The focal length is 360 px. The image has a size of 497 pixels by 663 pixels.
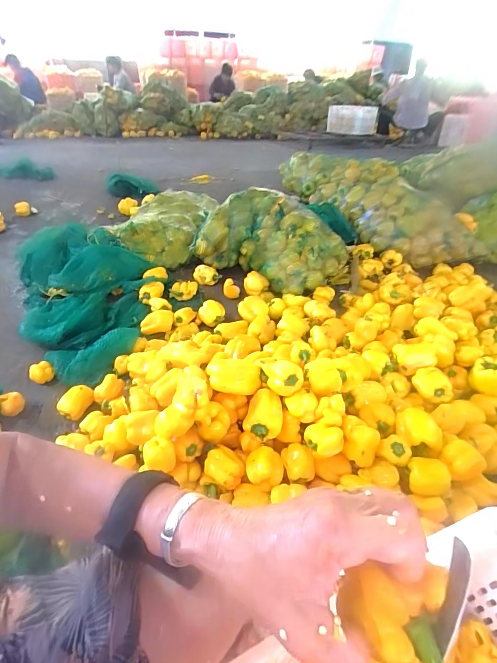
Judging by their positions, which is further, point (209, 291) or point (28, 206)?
point (28, 206)

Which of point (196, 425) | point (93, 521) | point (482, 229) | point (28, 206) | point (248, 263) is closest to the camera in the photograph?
point (93, 521)

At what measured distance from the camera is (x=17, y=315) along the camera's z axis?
4.407 feet

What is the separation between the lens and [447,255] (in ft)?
5.400

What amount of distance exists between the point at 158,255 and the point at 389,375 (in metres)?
1.085

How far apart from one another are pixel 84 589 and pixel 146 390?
0.608 meters

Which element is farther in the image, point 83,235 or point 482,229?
point 482,229

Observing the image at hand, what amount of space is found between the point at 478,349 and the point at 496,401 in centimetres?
15.9

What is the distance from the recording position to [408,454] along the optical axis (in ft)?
2.543

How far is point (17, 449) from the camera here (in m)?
0.290

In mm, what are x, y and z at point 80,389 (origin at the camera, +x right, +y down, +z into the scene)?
(-457, 157, 966)

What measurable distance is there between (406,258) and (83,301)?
55.84 inches

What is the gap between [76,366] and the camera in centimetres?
106.4

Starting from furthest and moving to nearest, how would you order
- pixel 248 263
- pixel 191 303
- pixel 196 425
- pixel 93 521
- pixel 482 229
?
pixel 482 229, pixel 248 263, pixel 191 303, pixel 196 425, pixel 93 521

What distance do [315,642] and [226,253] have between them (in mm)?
1466

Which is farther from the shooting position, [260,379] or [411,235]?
[411,235]

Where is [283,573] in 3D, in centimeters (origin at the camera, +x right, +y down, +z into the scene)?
(2.0, 13.4, 19.7)

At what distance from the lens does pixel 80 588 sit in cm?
31.9

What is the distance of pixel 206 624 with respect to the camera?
0.286m

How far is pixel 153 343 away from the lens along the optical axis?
112.7cm

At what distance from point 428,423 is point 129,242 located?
4.344ft

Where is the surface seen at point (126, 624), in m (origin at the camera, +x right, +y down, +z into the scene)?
(-0.097, 0.234, 0.284)

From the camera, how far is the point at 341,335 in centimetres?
124.6
